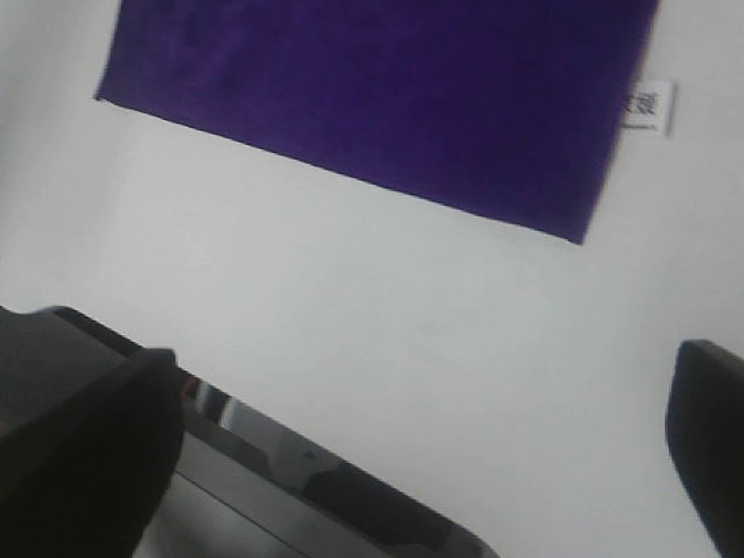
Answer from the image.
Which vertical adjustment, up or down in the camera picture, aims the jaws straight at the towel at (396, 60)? Up from the camera's view.
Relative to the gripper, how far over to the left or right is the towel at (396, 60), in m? About 0.008 meters to the left, I think.
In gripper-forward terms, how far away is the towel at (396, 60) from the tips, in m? 0.243 meters.
